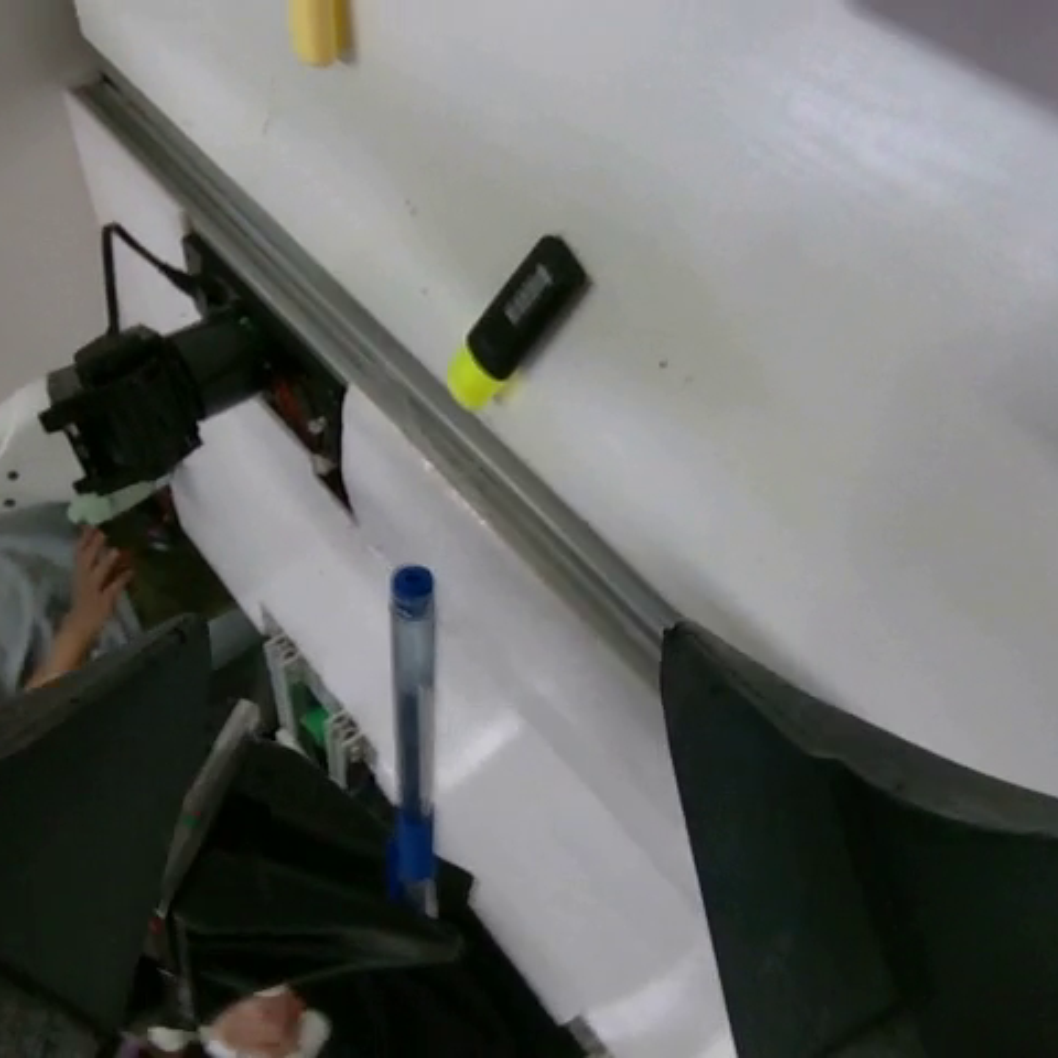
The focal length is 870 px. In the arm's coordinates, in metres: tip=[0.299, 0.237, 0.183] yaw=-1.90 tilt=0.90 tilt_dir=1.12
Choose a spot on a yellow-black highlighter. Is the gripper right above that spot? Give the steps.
Yellow-black highlighter: at (547, 285)
Where the gripper would land: (952, 317)
Error right in the image ≈ -0.138 m
Error up in the image ≈ -0.048 m (measured parallel to the ground, though from here the point appears above the landing spot)
Image right, in the arm's axes = (cos(yaw), sin(yaw)) = (cos(-1.90), sin(-1.90)) = (-0.323, -0.946)
Image up, in the arm's axes = (-sin(yaw), cos(yaw)) = (0.946, -0.323)
Move = error right · image right + error up · image up = -0.138 · (-0.323, -0.946) + (-0.048) · (0.946, -0.323) = (-0.001, 0.146) m
New position = tip + move = (0.299, 0.237) + (-0.001, 0.146) = (0.298, 0.383) m
Distance to move = √((-0.001)² + 0.146²) = 0.146 m
Lined up (within 0.02 m)? 0.146 ≥ 0.02, so no
